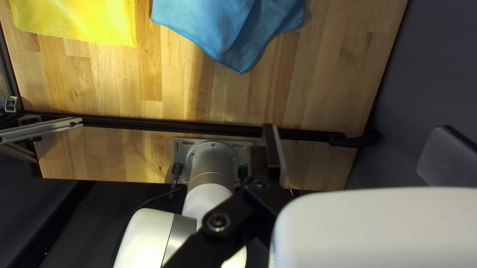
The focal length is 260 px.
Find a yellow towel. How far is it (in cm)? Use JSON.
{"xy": [92, 20], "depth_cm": 48.9}
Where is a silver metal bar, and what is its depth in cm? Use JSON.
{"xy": [19, 133], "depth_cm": 47.9}
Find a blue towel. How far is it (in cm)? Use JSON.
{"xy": [231, 26], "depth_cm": 49.2}
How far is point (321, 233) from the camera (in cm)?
6.7
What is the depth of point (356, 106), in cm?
60.5
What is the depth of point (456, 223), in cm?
6.7
